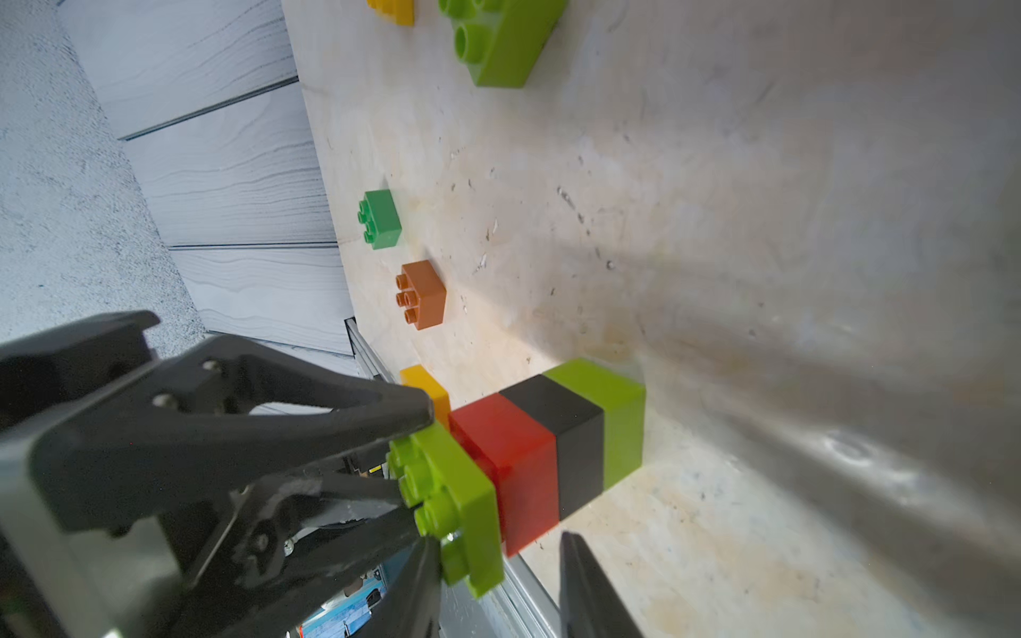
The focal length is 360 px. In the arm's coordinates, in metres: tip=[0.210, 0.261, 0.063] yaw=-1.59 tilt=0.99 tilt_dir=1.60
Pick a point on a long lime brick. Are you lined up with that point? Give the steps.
Long lime brick: pixel (469, 498)
Going straight down, the gripper lands at: (509, 541)
Gap right in the image: about -0.002 m
Gap up in the image: about 0.020 m
Image right, in the arm's axes = (cos(yaw), sin(yaw)) = (cos(-1.59), sin(-1.59)) = (-0.019, -1.000)
Image up, in the arm's axes = (-sin(yaw), cos(yaw)) = (1.000, -0.019)
Move = gap right * image right + gap up * image up = -0.002 * (-0.019, -1.000) + 0.020 * (1.000, -0.019) = (0.020, 0.002) m
Target = tip + move = (0.210, 0.261) + (0.020, 0.002) = (0.230, 0.263) m
Distance to move = sqrt(0.020^2 + 0.002^2) = 0.02010 m
Lined up (within 0.02 m)? 0.02010 >= 0.02, so no
